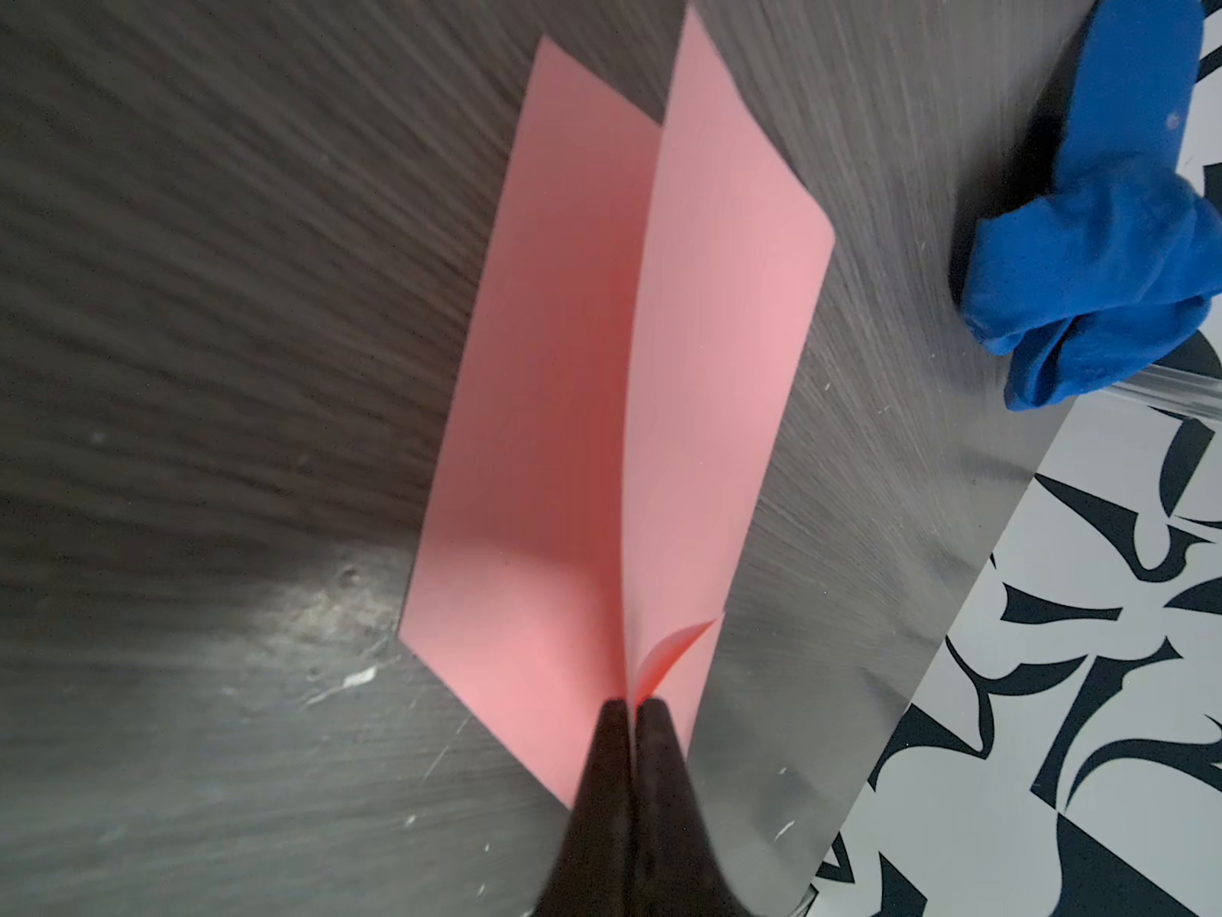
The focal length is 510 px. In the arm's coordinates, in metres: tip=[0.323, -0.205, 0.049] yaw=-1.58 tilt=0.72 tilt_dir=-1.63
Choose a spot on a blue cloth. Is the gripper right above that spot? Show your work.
Blue cloth: at (1096, 275)
Where the gripper would land: (518, 620)
Error right in the image ≈ 0.204 m
Error up in the image ≈ 0.052 m
Image right, in the arm's axes = (cos(yaw), sin(yaw)) = (cos(-1.58), sin(-1.58)) = (-0.009, -1.000)
Image up, in the arm's axes = (-sin(yaw), cos(yaw)) = (1.000, -0.009)
Move = error right × image right + error up × image up = 0.204 × (-0.009, -1.000) + 0.052 × (1.000, -0.009) = (0.050, -0.204) m
Target = tip + move = (0.323, -0.205) + (0.050, -0.204) = (0.373, -0.409) m
Distance to move = √(0.050² + (-0.204)²) = 0.210 m
Lined up (within 0.02 m)? 0.210 ≥ 0.02, so no
